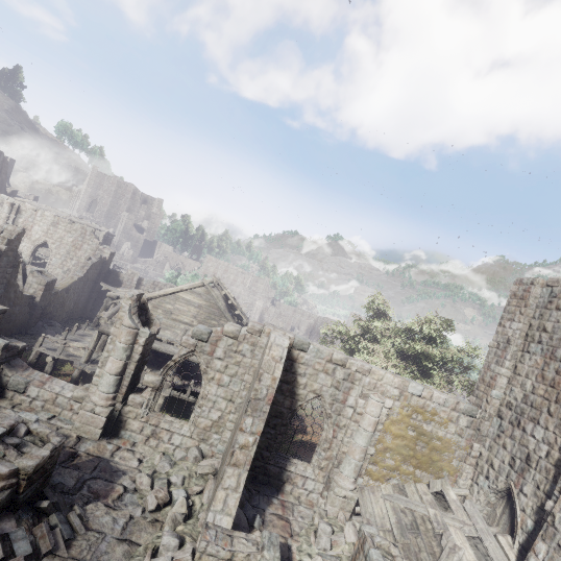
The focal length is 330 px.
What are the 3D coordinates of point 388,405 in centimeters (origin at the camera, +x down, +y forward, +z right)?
(510, 1324, 437)

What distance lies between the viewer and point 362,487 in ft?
44.0

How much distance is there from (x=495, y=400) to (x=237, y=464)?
10.9 meters

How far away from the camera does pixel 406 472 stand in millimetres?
13538

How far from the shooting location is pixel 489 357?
574 inches

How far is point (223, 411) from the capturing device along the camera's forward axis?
518 inches

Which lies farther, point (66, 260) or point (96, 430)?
point (66, 260)

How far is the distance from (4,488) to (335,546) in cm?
952

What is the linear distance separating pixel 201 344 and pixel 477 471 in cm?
1238

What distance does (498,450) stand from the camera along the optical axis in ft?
41.6

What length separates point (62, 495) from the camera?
9134mm

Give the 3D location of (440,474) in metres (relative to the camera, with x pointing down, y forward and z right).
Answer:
(8.25, 13.64, 6.75)

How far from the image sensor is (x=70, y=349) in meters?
19.5

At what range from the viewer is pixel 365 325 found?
21067mm

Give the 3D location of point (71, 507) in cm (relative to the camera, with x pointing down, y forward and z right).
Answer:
(623, 899, -571)

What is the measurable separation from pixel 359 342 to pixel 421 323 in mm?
4355

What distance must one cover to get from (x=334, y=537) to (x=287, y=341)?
6700 mm

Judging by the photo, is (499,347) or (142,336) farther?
(499,347)

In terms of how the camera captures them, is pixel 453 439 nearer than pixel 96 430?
No

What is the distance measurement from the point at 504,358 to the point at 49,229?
40.3 m

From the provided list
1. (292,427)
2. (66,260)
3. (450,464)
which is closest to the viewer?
(450,464)

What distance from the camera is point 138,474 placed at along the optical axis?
10842 millimetres

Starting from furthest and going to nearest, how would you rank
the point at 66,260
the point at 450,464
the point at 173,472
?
the point at 66,260 > the point at 450,464 > the point at 173,472
